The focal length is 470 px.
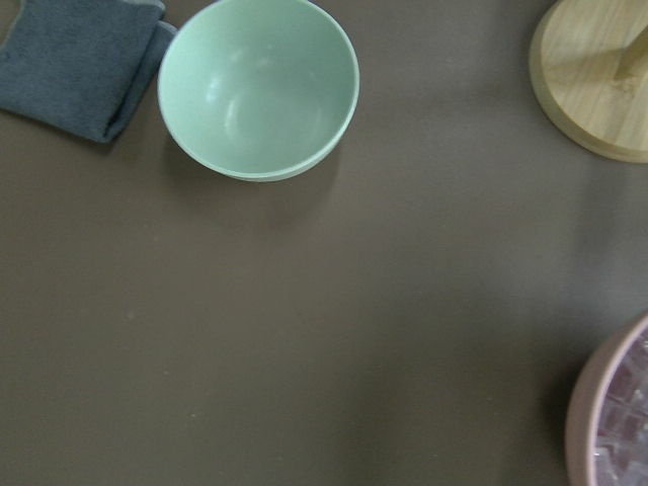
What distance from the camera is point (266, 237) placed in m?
0.348

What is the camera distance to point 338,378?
1.068ft

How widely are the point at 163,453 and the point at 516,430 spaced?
240 mm

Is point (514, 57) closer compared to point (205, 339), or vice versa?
point (205, 339)

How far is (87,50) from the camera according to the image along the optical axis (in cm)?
37.9

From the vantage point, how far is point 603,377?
0.730ft

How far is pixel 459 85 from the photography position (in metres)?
0.364

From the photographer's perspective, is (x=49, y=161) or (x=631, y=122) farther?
(x=49, y=161)

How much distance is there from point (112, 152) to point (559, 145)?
13.49 inches

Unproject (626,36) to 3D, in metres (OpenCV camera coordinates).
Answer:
(0.228, -0.155, 0.353)

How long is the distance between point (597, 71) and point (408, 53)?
0.141 m

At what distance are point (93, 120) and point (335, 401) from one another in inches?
11.00

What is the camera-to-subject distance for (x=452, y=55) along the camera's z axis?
0.369m

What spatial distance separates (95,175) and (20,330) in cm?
12.7

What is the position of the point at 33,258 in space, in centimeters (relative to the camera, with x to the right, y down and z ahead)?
(-22.1, 1.3, 35.5)

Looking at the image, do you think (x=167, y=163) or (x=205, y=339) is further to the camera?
(x=167, y=163)

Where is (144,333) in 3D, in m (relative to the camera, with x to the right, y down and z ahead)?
(-0.131, 0.067, 0.339)

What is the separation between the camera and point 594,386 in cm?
22.7

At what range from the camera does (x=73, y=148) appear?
0.371 meters

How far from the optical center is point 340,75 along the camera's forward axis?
0.324 m

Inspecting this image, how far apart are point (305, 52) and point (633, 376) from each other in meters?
0.305
